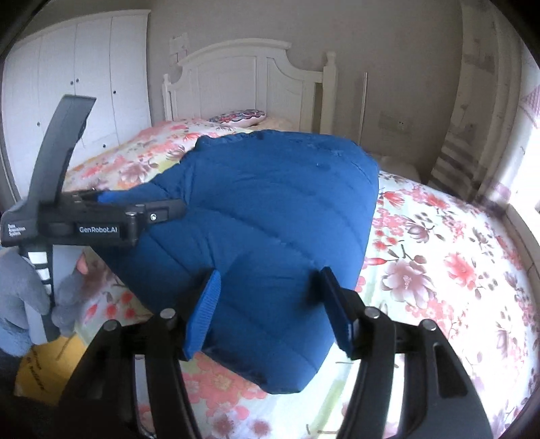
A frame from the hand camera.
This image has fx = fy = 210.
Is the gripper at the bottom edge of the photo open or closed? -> The gripper is open, with a gap between its black fingers.
Not the pixel distance, the real one: how far is the surface at (356, 343) from the surface at (156, 116)? Answer in millimeters. Roughly is fine. -> 2471 mm.
I want to know how far the white headboard at (250, 81) is from the camera. Answer in millimeters. Roughly is fine. -> 1137 mm.
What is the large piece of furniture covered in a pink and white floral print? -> A bed
camera to the patterned pillow at (240, 118) distance pls
Answer in millimeters. Roughly is fine. -> 998 mm.
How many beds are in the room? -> One bed
What is the Euclidean distance between the patterned pillow at (240, 118) and the white headboard at (250, 81)? Answer in millimeters. Roughly is fine. -> 398 mm.
